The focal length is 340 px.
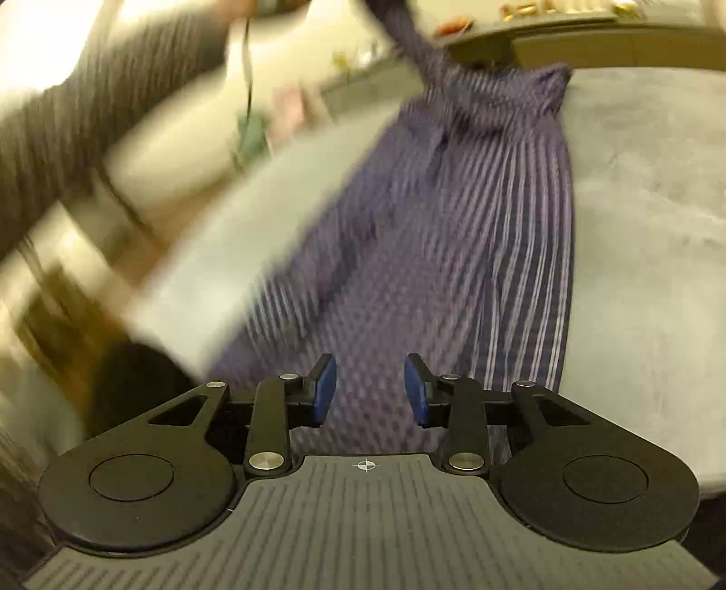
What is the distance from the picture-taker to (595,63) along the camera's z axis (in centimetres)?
92.6

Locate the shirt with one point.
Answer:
(434,236)

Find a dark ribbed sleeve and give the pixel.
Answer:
(90,117)
